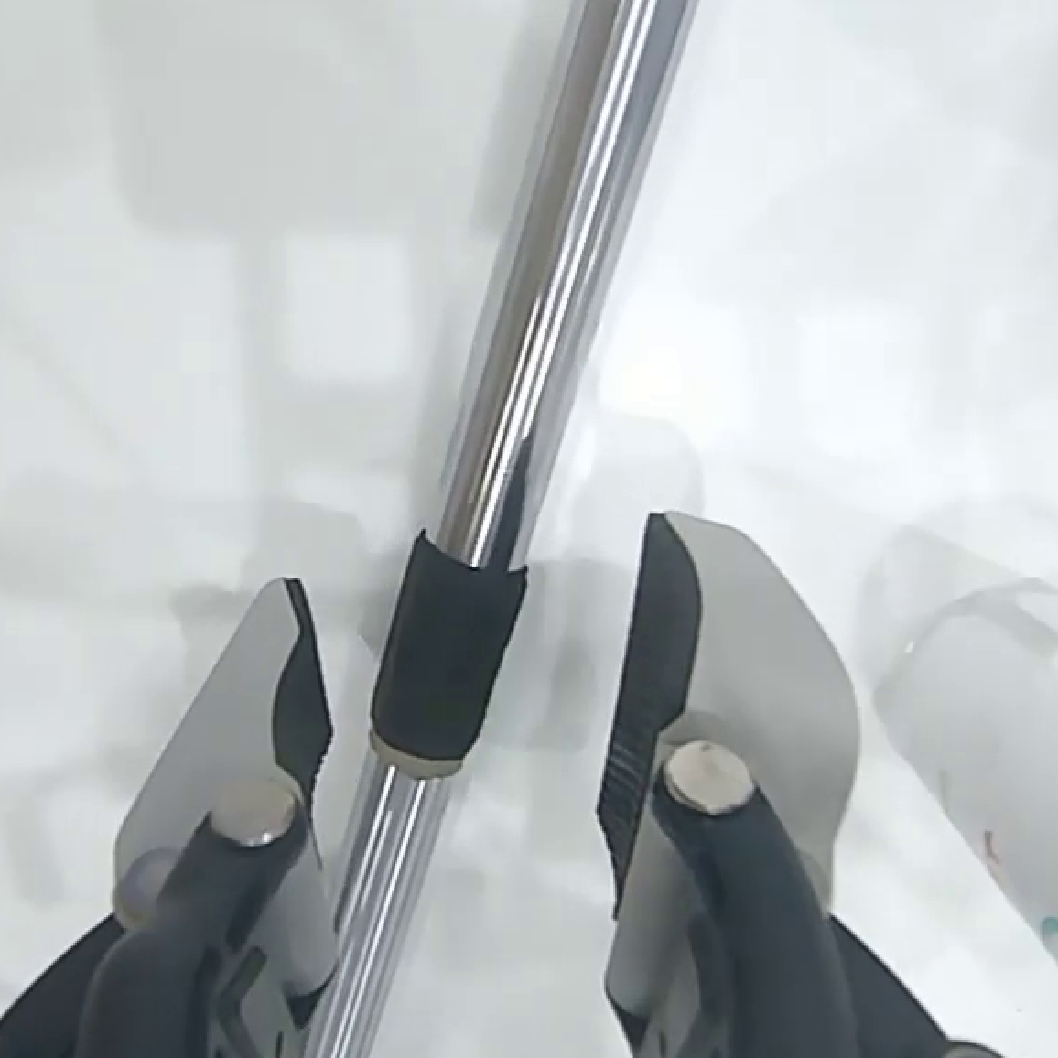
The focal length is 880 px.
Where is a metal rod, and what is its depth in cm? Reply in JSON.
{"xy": [595, 171], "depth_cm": 12.3}
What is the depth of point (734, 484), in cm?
14.4
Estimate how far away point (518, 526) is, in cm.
14.1
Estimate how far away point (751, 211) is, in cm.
13.0
